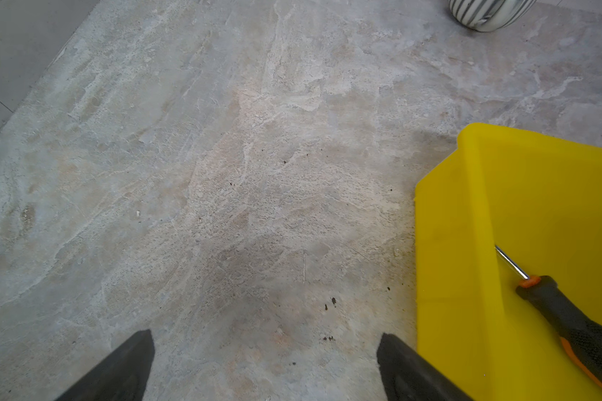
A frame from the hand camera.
[request] teleop check: sideways distance from claw to the bin at (455, 236)?
[reply] Right 12.7 cm.
[request] 4 cm forward along the gripper axis — would that still leave it short of the bin at (455, 236)? Reply YES or NO.
[reply] YES.
